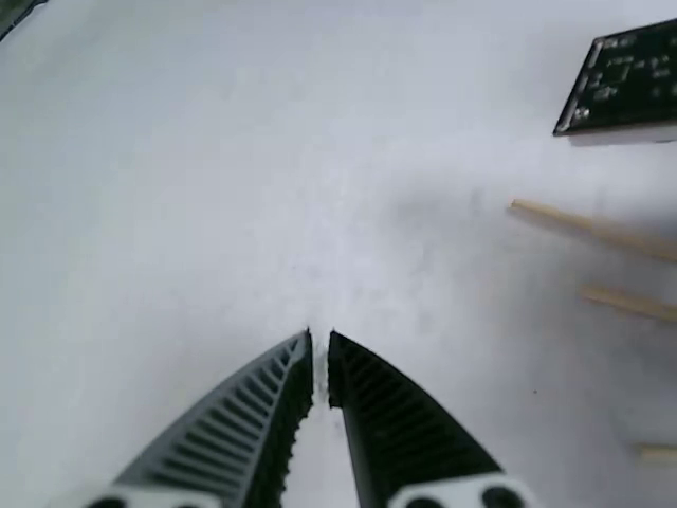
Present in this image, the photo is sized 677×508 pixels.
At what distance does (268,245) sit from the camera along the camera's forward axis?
0.744 feet

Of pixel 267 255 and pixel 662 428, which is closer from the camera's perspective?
pixel 662 428

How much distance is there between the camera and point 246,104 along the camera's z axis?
272mm

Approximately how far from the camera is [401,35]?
27.4cm

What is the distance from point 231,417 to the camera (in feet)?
0.316

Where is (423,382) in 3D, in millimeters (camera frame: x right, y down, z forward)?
(37, 52, 185)

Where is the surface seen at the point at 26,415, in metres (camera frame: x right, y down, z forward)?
(-0.131, 0.073, 0.211)

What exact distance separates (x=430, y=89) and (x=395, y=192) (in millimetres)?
65

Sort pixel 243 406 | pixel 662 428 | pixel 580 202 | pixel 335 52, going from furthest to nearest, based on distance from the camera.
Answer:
pixel 335 52
pixel 580 202
pixel 662 428
pixel 243 406

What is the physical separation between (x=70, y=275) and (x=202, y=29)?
0.576 feet

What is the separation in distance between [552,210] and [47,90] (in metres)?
0.310

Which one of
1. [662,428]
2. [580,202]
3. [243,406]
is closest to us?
[243,406]

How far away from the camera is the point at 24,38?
34.5 centimetres

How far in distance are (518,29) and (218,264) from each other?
20.1cm

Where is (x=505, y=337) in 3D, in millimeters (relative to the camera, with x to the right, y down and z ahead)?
(69, 35, 187)

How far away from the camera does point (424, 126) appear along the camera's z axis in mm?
242

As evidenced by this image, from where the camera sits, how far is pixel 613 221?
0.201m

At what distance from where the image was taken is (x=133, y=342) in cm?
21.7

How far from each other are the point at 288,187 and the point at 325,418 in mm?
112

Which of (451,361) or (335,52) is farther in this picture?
(335,52)

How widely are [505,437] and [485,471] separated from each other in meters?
0.104

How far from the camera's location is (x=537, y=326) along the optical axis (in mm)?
187

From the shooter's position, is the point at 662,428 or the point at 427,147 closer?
the point at 662,428
